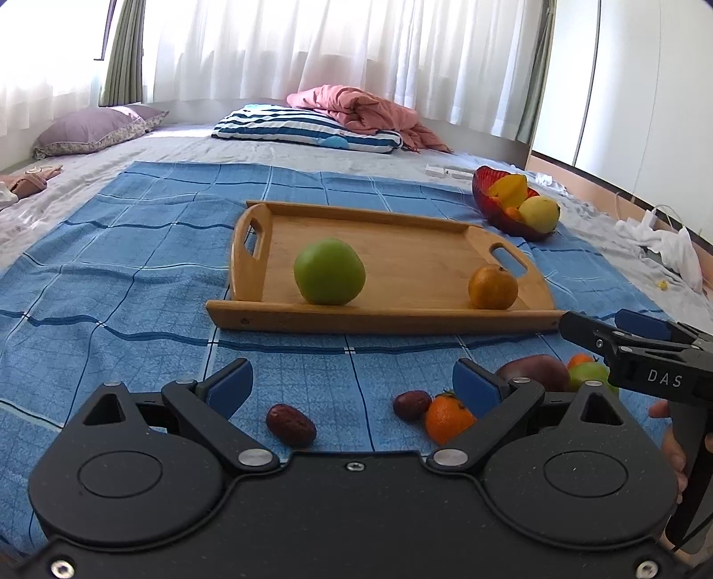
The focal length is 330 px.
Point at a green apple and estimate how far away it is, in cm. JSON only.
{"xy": [329, 271], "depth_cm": 26.6}
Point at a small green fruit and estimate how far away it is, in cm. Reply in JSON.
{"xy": [591, 372], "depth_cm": 20.5}
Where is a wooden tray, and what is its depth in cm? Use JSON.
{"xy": [401, 227], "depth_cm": 49.5}
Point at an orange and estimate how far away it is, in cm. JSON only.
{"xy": [493, 287], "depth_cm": 31.2}
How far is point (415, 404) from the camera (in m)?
0.205
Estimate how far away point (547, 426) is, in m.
0.080
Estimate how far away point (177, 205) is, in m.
0.449
